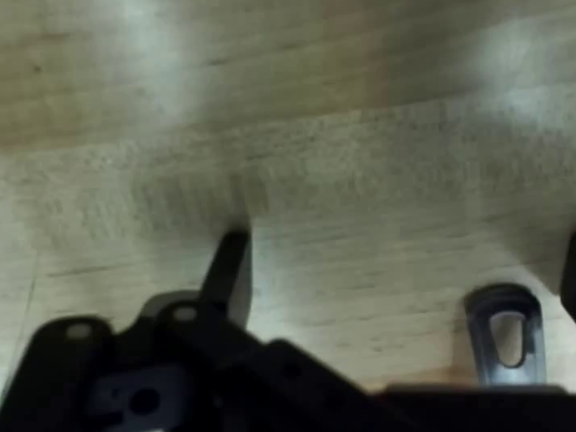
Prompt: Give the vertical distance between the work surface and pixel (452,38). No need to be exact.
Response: 0 cm

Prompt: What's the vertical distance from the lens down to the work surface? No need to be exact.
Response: 14 cm

